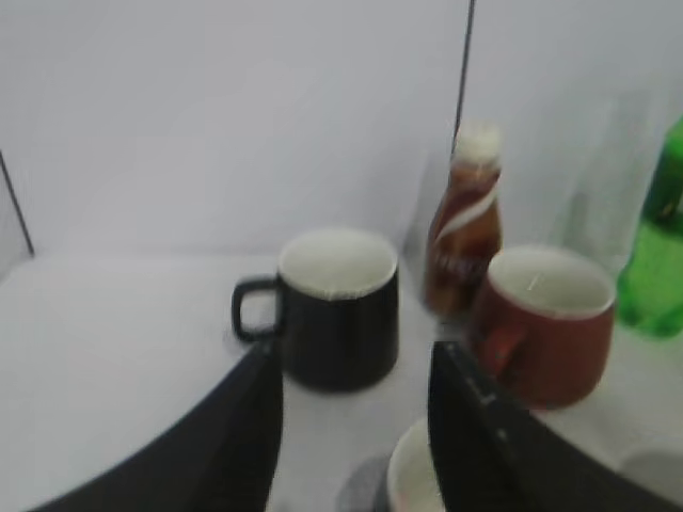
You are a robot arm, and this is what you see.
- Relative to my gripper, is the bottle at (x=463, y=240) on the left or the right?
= right
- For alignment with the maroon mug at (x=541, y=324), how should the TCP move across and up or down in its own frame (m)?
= right: 0.117; down: 0.087
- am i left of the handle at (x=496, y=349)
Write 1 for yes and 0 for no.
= 1
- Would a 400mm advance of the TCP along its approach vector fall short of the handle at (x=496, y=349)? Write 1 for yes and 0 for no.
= 0
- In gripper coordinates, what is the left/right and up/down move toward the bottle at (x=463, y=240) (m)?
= right: 0.088; down: 0.069
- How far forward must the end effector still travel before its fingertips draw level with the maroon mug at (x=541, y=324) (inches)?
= 7.1
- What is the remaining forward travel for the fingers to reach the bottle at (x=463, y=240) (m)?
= 0.273
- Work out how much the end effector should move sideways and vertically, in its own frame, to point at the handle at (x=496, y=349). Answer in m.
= right: 0.089; down: 0.100
